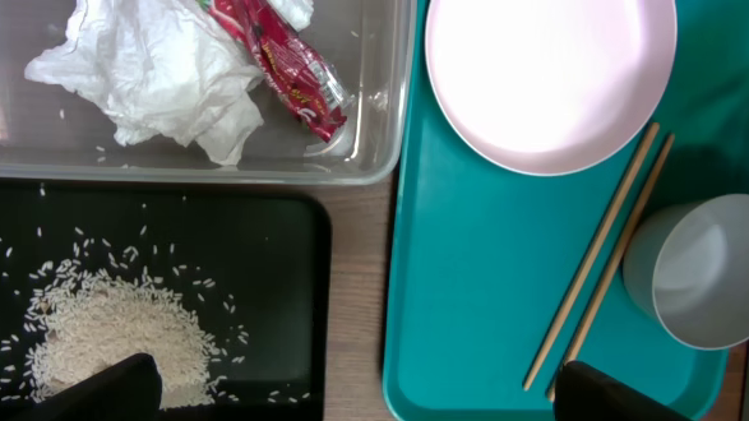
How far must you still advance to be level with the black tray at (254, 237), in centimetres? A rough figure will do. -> Estimated 21 cm.
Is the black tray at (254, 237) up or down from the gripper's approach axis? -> Go down.
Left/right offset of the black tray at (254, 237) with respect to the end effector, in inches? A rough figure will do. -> Estimate: 3 in to the left.
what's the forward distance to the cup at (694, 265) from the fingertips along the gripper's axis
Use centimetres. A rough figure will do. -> 23 cm or so.
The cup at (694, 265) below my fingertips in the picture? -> Nope.
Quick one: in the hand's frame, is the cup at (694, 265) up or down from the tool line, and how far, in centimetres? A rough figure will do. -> Go 11 cm down.
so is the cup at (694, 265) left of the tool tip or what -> Nope
